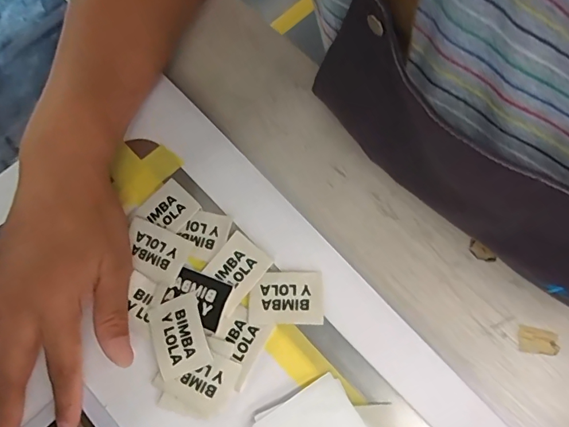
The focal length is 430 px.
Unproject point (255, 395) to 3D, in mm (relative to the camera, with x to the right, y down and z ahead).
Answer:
(-18, 114, 265)

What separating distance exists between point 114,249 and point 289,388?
140mm

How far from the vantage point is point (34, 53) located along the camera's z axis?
14.39 inches

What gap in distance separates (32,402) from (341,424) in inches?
7.70

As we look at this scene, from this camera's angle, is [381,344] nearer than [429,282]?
Yes

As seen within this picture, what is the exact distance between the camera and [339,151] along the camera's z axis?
0.339m

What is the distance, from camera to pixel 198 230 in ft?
0.984

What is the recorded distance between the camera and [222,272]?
288 millimetres

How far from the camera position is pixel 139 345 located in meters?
0.278

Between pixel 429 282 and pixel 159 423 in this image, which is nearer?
pixel 159 423

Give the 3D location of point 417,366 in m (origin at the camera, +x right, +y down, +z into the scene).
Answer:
(0.087, 0.100, 0.277)

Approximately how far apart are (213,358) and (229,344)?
13mm

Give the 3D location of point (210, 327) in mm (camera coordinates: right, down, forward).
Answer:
(-48, 74, 276)

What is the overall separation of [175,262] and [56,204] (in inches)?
3.18

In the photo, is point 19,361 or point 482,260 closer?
point 19,361

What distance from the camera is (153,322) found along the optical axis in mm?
279

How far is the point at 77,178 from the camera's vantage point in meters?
0.274

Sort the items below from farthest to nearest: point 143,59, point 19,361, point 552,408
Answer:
point 143,59 → point 552,408 → point 19,361

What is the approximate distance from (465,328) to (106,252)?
0.242 m

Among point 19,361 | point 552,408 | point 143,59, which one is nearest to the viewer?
point 19,361

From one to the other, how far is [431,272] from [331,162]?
111mm

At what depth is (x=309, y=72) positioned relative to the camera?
0.370 metres

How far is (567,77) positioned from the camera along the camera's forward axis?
7.77 inches
